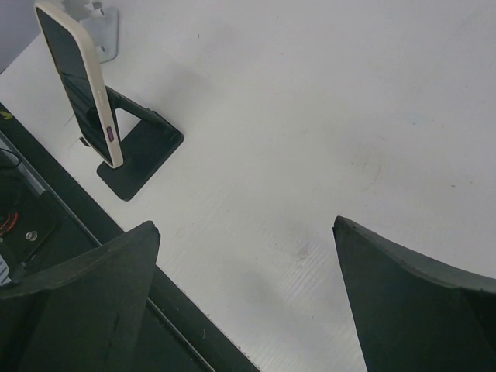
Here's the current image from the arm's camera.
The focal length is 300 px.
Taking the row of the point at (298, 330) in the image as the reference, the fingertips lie above it.
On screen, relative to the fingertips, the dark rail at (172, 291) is lower.
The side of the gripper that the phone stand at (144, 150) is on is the left.
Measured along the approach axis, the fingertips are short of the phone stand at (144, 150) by 20.8 centimeters.
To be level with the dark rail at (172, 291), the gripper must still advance 4.5 centimeters.
